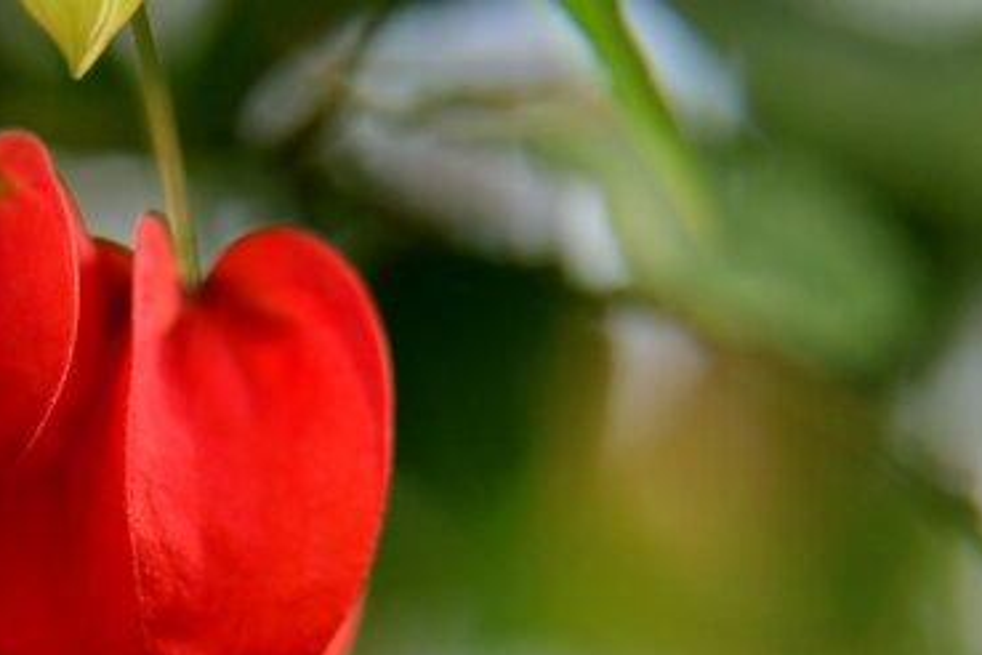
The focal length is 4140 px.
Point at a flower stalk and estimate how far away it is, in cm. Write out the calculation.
Position in the image: (166, 147)
Edge pixels: (139, 9), (192, 286)
Apparent span = √((192 - 139)² + (286 - 9)²) = 282 px
Physical span ≈ 1.6 cm
Depth = focal length × physical span / apparent span = 4140 × 1.6 / 282 = 23.5 cm
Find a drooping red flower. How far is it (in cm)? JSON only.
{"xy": [190, 560], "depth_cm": 22.9}
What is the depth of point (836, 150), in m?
0.341
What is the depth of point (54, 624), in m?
0.229
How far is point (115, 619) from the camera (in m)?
0.229
